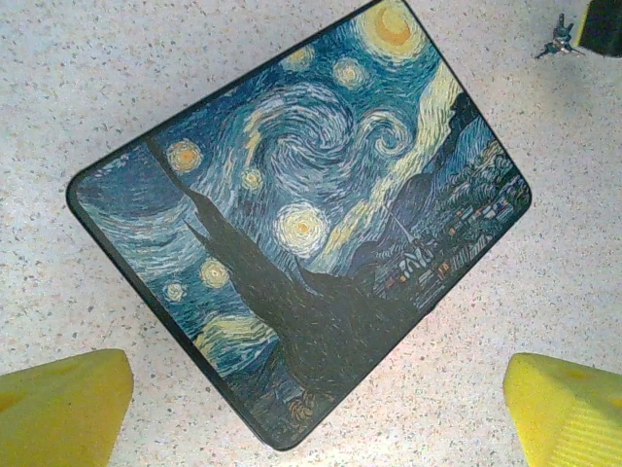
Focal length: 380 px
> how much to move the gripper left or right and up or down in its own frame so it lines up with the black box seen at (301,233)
left by 0.9 centimetres, down by 2.4 centimetres
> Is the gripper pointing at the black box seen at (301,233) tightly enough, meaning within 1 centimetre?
no
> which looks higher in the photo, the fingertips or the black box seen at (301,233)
the black box seen at (301,233)
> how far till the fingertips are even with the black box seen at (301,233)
approximately 12.1 centimetres
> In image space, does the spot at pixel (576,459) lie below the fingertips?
yes
